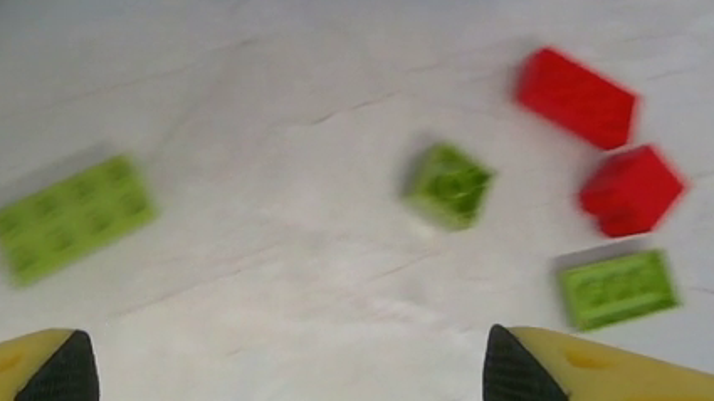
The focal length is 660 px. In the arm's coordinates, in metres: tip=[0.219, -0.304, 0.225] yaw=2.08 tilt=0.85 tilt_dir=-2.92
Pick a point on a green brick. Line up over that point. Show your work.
Green brick: at (71, 213)
Spot straight below the gripper: (137, 357)
Error right in the image ≈ -0.033 m
Error up in the image ≈ 0.056 m
Image right, in the arm's axes = (cos(yaw), sin(yaw)) = (cos(2.08), sin(2.08)) = (-0.487, 0.873)
Image up, in the arm's axes = (-sin(yaw), cos(yaw)) = (-0.873, -0.487)
Move = error right · image right + error up · image up = -0.033 · (-0.487, 0.873) + 0.056 · (-0.873, -0.487) = (-0.033, -0.056) m
Target = tip + move = (0.219, -0.304) + (-0.033, -0.056) = (0.186, -0.360) m
Length of the move = √((-0.033)² + (-0.056)²) = 0.065 m
Lined up before the move (within 0.02 m)? 0.065 ≥ 0.02, so no
